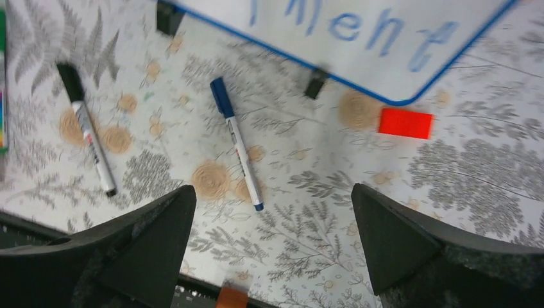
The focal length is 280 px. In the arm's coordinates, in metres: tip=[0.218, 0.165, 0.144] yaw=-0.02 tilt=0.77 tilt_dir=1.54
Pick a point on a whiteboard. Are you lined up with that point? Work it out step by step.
Whiteboard: at (386, 44)
Spot straight below the gripper: (273, 160)
Error right in the picture: about 0.094 m
Error up in the picture: about 0.102 m
Picture right, in the arm's axes = (cos(yaw), sin(yaw)) = (cos(-0.02), sin(-0.02)) = (1.000, -0.020)
Picture up, in the arm's axes = (-sin(yaw), cos(yaw)) = (0.020, 1.000)
Move = error right * picture right + error up * picture up = 0.094 * (1.000, -0.020) + 0.102 * (0.020, 1.000) = (0.096, 0.100) m
Target = tip + move = (0.218, 0.165) + (0.096, 0.100) = (0.314, 0.265) m
Distance to move = sqrt(0.096^2 + 0.100^2) = 0.139 m
Lined up (within 0.02 m)? 0.139 >= 0.02, so no
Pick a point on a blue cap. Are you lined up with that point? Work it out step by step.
Blue cap: at (216, 85)
Spot straight below the gripper: (273, 160)
Error right in the picture: about -0.057 m
Error up in the picture: about 0.077 m
Picture right, in the arm's axes = (cos(yaw), sin(yaw)) = (cos(-0.02), sin(-0.02)) = (1.000, -0.020)
Picture up, in the arm's axes = (-sin(yaw), cos(yaw)) = (0.020, 1.000)
Move = error right * picture right + error up * picture up = -0.057 * (1.000, -0.020) + 0.077 * (0.020, 1.000) = (-0.055, 0.078) m
Target = tip + move = (0.218, 0.165) + (-0.055, 0.078) = (0.163, 0.243) m
Distance to move = sqrt((-0.055)^2 + 0.078^2) = 0.095 m
Lined up (within 0.02 m)? 0.095 >= 0.02, so no
